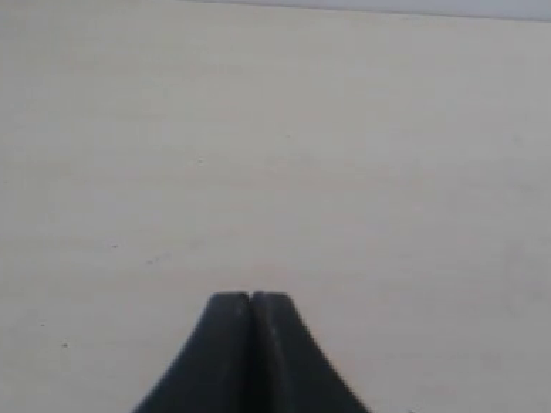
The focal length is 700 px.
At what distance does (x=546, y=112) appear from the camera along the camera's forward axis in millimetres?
549

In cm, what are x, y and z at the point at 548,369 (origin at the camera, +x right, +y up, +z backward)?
(13.2, -7.9, -35.4)

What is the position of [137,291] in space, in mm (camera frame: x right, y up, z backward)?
(-71, -44, -360)

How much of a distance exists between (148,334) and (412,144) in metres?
0.245

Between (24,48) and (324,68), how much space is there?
24.0cm

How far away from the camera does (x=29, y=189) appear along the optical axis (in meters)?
0.411

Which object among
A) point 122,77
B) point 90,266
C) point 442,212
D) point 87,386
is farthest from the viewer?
point 122,77

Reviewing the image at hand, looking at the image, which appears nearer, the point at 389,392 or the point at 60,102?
the point at 389,392

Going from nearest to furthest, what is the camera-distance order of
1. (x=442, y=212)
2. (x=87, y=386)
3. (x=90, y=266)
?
(x=87, y=386), (x=90, y=266), (x=442, y=212)

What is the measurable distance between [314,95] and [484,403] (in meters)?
0.273

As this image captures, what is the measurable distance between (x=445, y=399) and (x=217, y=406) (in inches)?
10.71

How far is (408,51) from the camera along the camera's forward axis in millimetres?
609

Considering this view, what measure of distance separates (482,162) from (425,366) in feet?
0.621

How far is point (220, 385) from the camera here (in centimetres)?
8.7

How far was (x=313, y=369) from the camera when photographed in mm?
92

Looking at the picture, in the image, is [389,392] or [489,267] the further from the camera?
[489,267]

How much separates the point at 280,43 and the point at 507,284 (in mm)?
297

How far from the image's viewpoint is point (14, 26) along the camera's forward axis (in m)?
0.567

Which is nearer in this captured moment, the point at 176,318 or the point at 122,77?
the point at 176,318

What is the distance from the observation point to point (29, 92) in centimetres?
49.2

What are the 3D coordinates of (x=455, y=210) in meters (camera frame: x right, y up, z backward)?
(0.111, -0.002, -0.440)

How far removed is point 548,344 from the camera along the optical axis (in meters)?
0.366

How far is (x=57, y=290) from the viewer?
35.5cm
